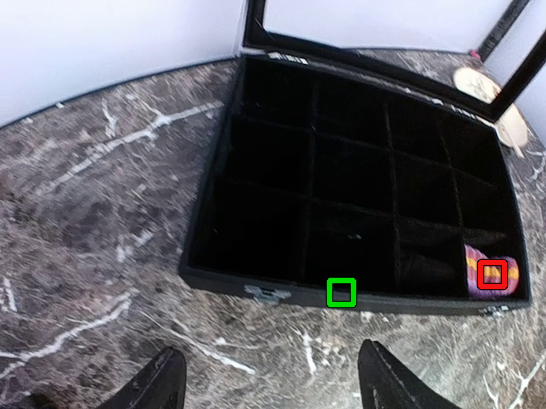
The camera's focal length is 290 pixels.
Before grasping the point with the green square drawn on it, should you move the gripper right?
Yes
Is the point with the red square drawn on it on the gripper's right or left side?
right
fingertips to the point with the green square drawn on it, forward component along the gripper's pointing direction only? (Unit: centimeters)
9.4
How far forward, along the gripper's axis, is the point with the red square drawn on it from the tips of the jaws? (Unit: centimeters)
13.2
